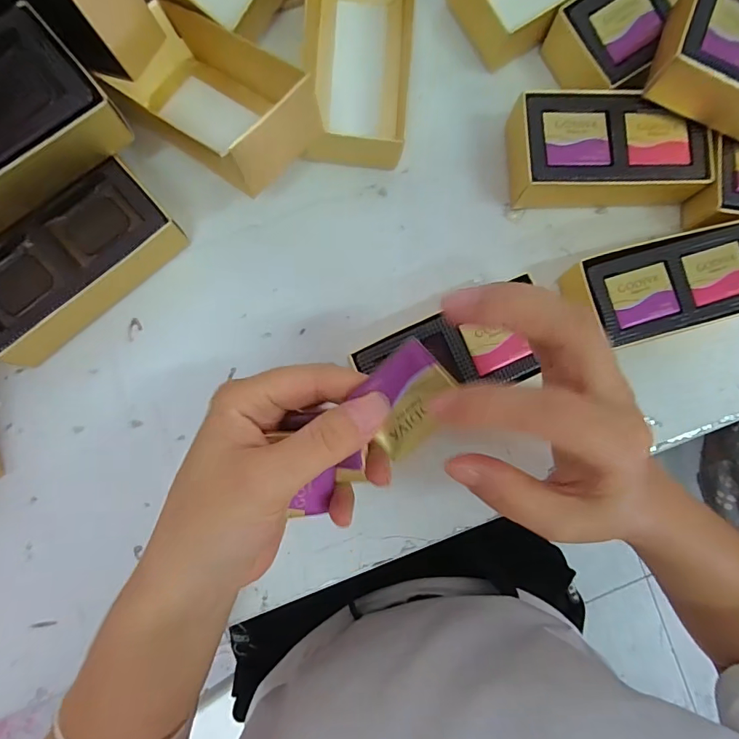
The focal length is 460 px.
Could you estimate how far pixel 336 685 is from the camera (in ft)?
0.875

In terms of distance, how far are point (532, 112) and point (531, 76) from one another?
5.3 cm

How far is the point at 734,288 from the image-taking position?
10.53 inches

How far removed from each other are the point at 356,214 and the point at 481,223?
79mm

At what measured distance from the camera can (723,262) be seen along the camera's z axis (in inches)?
10.67

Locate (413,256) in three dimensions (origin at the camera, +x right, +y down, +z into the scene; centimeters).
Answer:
(2.9, -6.9, 29.8)

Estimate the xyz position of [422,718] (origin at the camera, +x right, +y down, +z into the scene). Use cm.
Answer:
(2.8, 18.0, 21.8)

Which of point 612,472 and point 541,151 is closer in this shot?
point 612,472

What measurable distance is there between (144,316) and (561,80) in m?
0.301

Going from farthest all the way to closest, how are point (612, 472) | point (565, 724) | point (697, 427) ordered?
1. point (697, 427)
2. point (565, 724)
3. point (612, 472)

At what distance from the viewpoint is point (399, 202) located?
30.2cm

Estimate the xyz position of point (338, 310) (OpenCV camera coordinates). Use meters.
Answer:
(-0.017, -0.035, 0.293)

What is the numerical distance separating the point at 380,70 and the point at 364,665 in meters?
0.377

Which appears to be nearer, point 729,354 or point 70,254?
point 70,254

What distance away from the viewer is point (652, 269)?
0.884 ft

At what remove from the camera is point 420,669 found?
262 mm

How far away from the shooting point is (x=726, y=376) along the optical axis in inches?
11.58

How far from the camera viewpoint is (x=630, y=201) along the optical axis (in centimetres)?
30.5

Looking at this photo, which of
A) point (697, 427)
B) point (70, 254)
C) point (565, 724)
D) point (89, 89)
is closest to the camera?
point (565, 724)

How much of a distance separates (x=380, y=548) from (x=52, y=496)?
19.1cm

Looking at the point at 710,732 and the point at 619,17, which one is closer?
the point at 710,732

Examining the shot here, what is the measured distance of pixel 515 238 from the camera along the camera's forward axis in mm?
302

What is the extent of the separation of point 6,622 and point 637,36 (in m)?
0.496
